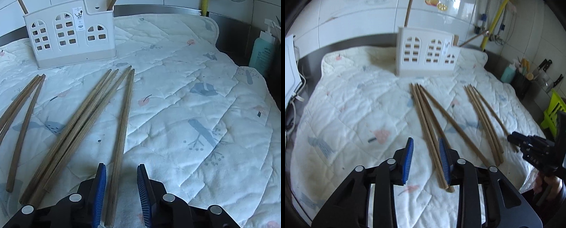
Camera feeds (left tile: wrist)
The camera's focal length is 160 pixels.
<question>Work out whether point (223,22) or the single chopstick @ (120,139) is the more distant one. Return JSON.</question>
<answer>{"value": "point (223,22)"}</answer>
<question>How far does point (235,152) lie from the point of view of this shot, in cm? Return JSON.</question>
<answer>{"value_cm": 14.1}</answer>
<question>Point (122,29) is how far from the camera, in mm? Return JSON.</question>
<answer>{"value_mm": 395}</answer>
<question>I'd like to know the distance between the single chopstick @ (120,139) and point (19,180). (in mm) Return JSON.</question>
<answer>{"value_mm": 113}</answer>
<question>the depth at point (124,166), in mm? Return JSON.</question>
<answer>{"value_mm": 131}</answer>
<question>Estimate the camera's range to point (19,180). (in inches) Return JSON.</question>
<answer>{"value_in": 4.4}</answer>
